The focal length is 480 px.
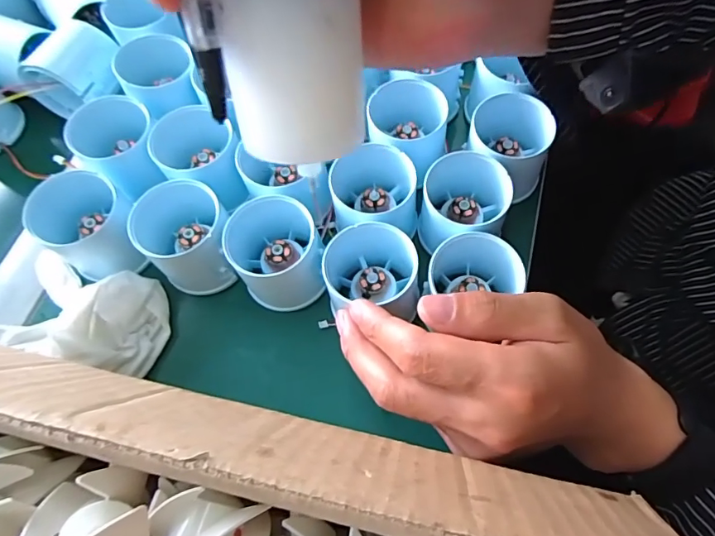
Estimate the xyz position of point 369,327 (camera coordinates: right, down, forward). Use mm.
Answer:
(6, 28, 225)

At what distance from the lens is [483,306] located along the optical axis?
212mm

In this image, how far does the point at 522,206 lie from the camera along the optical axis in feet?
1.06

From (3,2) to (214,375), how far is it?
0.34 metres

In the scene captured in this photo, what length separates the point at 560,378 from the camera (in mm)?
202

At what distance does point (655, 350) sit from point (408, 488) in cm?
36.5

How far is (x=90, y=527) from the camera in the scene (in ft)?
0.54

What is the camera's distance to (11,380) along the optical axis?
19.2 cm

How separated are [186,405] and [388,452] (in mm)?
86

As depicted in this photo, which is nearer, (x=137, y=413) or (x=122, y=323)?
(x=137, y=413)

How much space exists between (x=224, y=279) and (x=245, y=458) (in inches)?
6.39

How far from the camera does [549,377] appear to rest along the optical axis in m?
0.20

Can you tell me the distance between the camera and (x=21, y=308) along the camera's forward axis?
321 mm

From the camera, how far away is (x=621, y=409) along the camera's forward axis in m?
0.23

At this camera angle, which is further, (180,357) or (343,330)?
(180,357)

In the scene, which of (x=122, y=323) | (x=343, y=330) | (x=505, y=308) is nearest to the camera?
(x=505, y=308)

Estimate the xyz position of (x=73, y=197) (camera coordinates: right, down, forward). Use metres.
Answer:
(-0.172, -0.043, 0.304)

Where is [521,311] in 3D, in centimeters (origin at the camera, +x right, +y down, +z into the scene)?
(7.6, 2.0, 21.4)

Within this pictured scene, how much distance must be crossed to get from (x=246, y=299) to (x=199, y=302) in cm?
2.9

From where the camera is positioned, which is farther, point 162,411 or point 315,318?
point 315,318

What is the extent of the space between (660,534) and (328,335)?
189 mm

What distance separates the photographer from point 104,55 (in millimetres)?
363

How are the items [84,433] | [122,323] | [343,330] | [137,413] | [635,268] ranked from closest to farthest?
[84,433], [137,413], [343,330], [122,323], [635,268]
